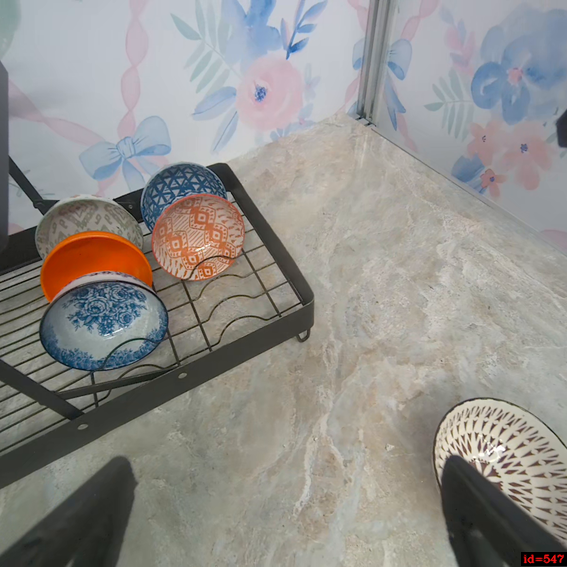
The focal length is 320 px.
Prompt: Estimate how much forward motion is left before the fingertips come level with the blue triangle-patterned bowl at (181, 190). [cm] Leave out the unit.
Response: 34.9

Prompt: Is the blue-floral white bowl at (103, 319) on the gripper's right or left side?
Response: left

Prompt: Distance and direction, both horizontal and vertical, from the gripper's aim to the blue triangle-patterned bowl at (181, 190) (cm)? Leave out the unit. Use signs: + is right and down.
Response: -12.7, -1.6

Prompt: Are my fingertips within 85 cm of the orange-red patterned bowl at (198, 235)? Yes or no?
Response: yes

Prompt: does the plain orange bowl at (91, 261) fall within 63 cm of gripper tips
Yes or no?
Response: yes

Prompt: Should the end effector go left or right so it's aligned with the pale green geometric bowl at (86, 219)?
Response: left

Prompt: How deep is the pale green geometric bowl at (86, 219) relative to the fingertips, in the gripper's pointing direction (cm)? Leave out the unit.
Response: 31.7

